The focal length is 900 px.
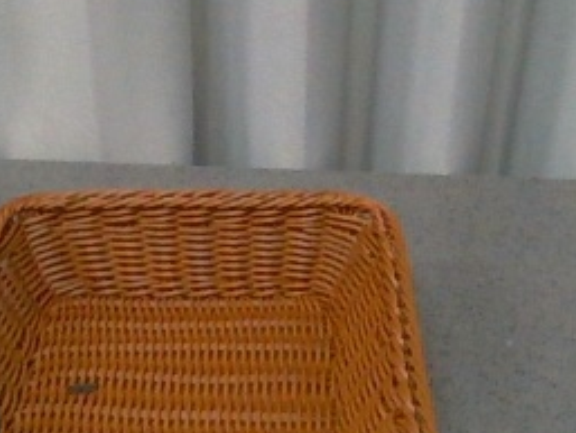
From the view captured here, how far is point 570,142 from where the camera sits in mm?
718

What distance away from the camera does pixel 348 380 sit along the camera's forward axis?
18.57 inches

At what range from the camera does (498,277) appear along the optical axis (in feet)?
1.96

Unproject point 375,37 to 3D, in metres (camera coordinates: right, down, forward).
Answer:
(0.068, -0.141, 0.698)

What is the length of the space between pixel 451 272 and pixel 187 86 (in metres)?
0.25

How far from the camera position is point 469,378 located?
511 millimetres

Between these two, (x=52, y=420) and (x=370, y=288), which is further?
(x=370, y=288)

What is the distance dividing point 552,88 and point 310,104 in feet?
0.63

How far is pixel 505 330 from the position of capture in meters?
0.55

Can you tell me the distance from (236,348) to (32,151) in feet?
1.04

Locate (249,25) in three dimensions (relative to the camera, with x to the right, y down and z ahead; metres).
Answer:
(-0.029, -0.144, 0.670)

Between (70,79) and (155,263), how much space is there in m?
0.21

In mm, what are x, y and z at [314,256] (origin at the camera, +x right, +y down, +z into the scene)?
(16, 24, 550)

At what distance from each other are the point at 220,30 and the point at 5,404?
0.34 metres

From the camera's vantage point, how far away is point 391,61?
2.310 feet

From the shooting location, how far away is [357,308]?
0.51 m

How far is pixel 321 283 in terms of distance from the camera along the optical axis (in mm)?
550

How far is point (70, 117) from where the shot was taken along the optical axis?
70.8 centimetres

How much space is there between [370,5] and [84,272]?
0.30 m
